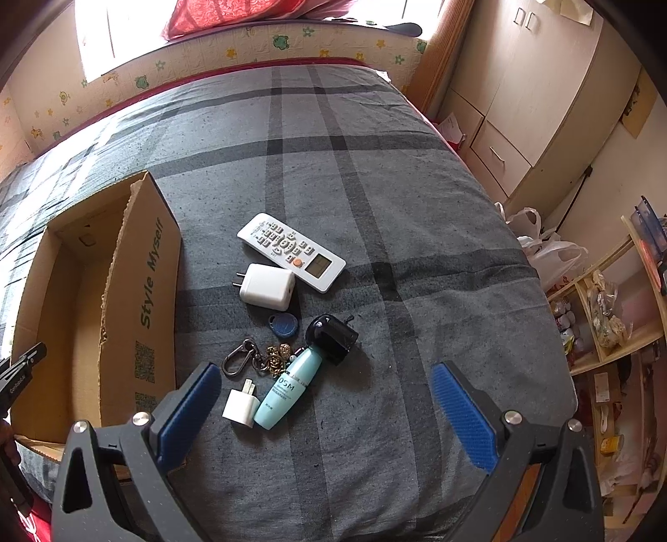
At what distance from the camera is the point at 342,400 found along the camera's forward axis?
0.748ft

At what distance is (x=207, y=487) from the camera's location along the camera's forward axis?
17.3 centimetres

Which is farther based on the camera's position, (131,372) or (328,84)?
(328,84)

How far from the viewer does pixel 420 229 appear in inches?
12.94

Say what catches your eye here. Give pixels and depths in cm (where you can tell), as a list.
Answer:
- white remote (292,251): 28.7 cm
- larger white charger (267,287): 25.9 cm
- cardboard box (75,317)
- small white plug (241,405): 20.4 cm
- blue key fob (284,325): 26.0 cm
- teal bottle (288,388): 21.5 cm

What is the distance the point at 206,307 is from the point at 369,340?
0.181 meters

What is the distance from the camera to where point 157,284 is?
223mm

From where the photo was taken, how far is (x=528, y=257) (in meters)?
0.874

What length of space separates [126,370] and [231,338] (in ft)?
0.398

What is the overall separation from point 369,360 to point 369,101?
0.614 meters

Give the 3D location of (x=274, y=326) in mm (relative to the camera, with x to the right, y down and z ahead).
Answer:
(-57, 38, 260)

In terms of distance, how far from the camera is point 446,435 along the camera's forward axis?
0.209m

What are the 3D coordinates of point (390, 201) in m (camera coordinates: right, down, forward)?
(0.090, -0.128, 0.351)

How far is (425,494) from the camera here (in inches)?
7.06

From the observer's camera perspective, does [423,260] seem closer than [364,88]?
Yes

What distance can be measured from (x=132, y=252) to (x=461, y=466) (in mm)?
380

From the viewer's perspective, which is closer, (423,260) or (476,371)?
(476,371)

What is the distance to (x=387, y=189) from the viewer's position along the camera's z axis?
0.362 m
